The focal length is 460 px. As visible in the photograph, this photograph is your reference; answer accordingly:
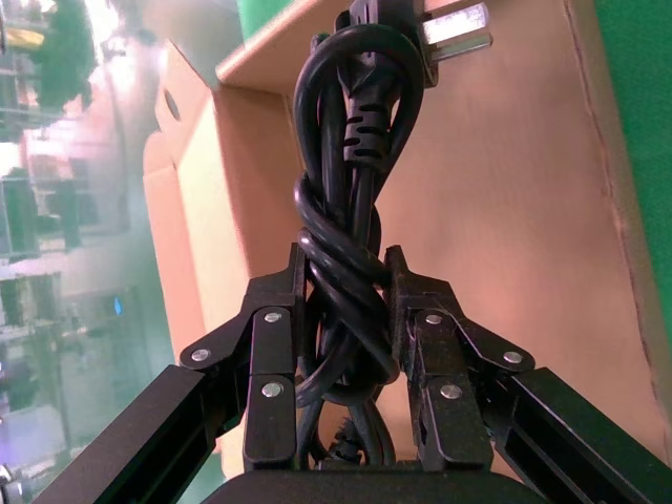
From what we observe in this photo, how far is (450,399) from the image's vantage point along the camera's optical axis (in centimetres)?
9.4

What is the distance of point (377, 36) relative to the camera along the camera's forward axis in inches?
5.21

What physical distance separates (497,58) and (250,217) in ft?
0.43

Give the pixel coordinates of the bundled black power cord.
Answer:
(352, 209)

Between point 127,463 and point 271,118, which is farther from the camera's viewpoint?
point 271,118

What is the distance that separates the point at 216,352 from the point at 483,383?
0.07 metres

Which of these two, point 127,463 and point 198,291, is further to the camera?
point 198,291

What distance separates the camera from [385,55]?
137mm

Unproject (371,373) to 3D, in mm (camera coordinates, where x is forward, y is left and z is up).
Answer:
(152, -12, -40)

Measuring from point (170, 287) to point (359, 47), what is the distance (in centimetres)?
28.4

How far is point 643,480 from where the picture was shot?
0.08 metres

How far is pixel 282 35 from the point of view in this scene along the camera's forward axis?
0.20 meters

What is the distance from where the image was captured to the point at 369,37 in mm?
132

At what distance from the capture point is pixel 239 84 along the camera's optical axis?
0.23 meters

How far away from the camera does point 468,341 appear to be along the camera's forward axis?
0.12 m

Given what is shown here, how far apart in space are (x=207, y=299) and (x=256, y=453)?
264 mm

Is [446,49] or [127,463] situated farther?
[446,49]

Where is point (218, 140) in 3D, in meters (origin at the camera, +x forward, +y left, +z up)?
(0.226, 0.058, 0.056)
